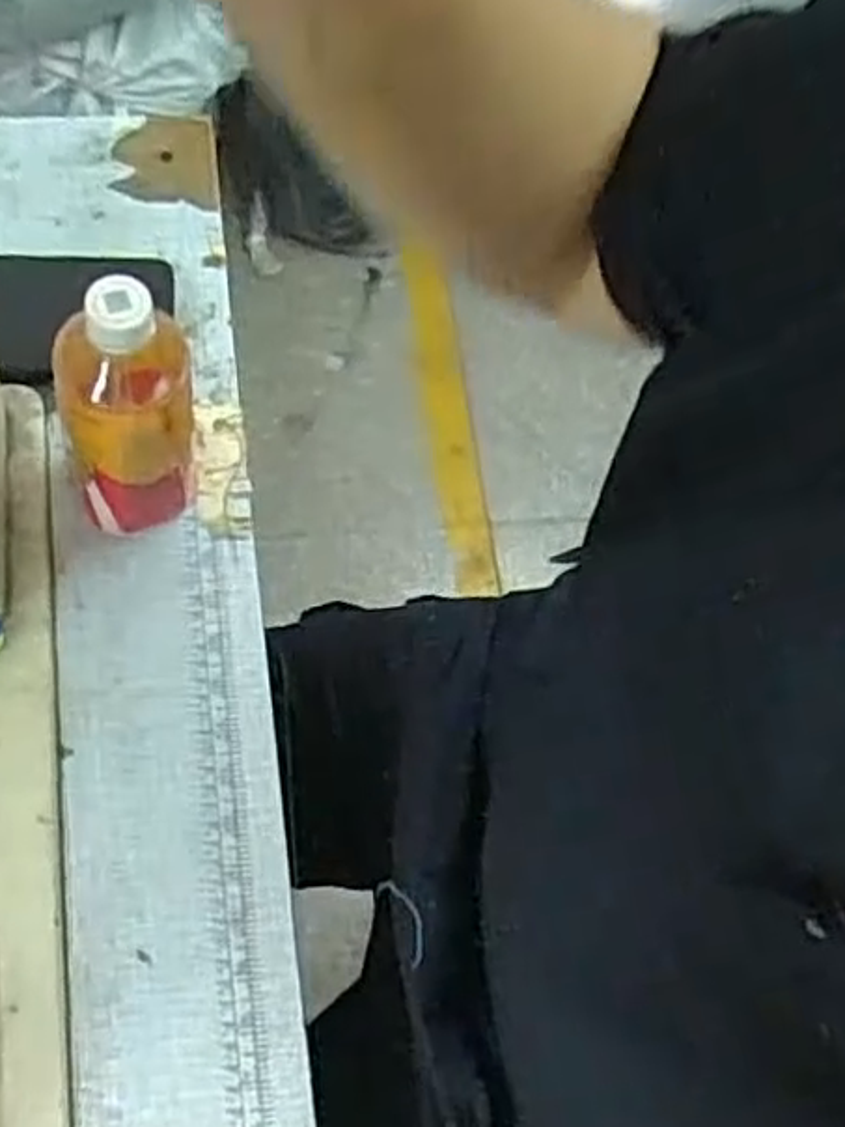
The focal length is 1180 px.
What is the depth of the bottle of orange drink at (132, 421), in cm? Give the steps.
Edges: (112, 274), (135, 534)
Physical size ≈ 13.3 cm
Size in the image = √((135 − 112)² + (534 − 274)²) = 261 px
Distance = focal length × physical size / size in the image = 1180 × 13.3 / 261 = 60.1 cm
